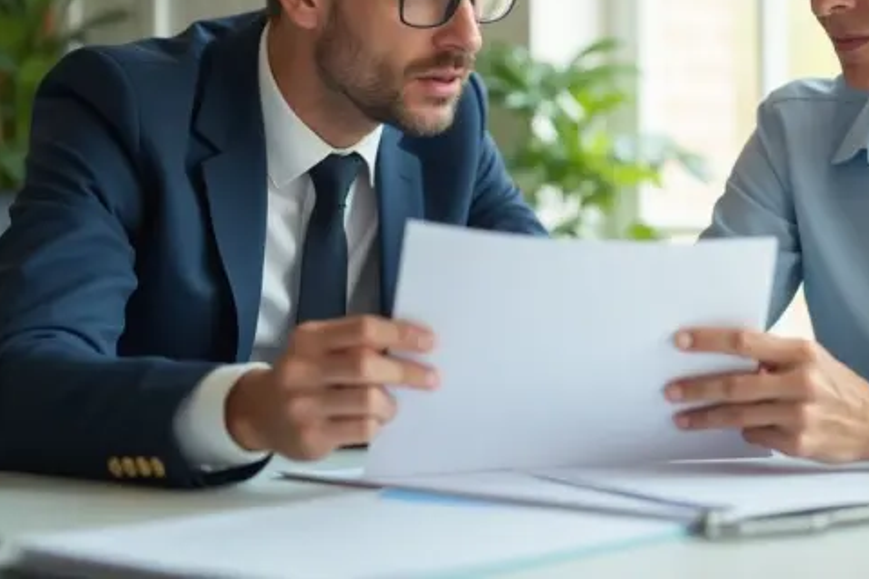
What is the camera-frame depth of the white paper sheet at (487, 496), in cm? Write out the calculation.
Edges: (281, 472), (694, 520)
Actual span across the line of sight ~ 21.7 cm
Span in pixels = sqrt((694 - 281)**2 + (520 - 472)**2) = 416 px
Focal length ~ 2640 px
Depth = focal length * actual span / span in pixels = 2640 * 21.7 / 416 = 137.7 cm
